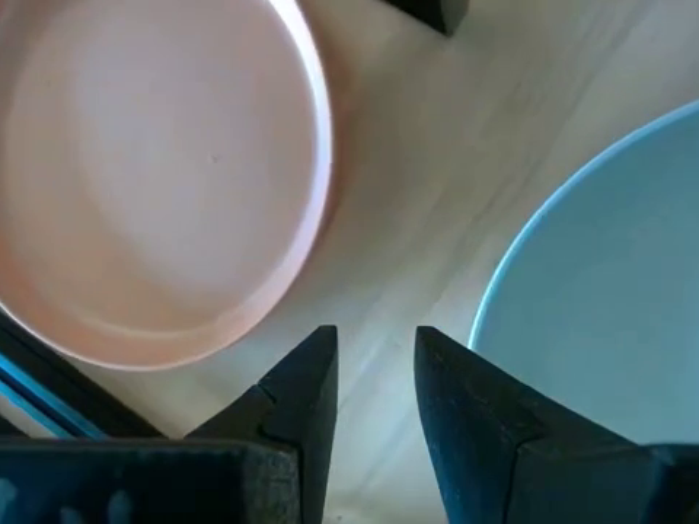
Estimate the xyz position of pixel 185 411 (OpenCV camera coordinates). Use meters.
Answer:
(-0.077, 0.070, 0.219)

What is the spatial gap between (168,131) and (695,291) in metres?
0.21

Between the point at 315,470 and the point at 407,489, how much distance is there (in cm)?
14.7

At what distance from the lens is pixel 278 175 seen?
0.19 meters

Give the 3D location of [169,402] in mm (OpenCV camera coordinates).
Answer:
(-85, 67, 220)

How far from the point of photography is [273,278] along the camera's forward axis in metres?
0.20

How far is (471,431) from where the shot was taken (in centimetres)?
7.4

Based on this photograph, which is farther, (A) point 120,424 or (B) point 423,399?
(A) point 120,424

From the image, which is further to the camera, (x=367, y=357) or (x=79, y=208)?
(x=79, y=208)

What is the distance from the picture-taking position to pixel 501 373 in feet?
0.27

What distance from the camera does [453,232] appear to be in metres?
0.18

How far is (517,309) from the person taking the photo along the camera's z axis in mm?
158

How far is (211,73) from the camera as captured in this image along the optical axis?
7.43 inches

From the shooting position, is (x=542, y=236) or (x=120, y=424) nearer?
(x=542, y=236)

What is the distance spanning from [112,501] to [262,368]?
0.573 feet

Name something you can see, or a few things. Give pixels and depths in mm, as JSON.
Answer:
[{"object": "peach plate", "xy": [125, 173], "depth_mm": 205}]

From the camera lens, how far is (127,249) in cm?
21.2

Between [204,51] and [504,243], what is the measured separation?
0.14 meters
